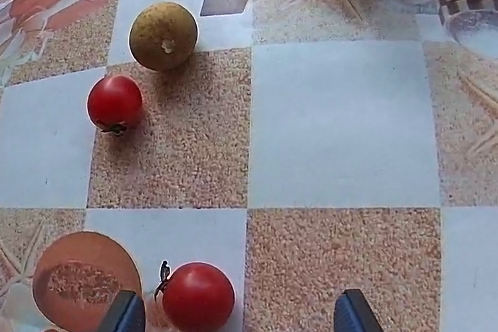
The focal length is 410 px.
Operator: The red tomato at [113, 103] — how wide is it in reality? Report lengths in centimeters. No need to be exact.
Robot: 2 centimeters
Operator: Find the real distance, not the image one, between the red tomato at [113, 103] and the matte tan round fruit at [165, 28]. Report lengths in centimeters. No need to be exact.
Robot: 3 centimeters
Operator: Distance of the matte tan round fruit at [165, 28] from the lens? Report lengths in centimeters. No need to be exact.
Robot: 14 centimeters
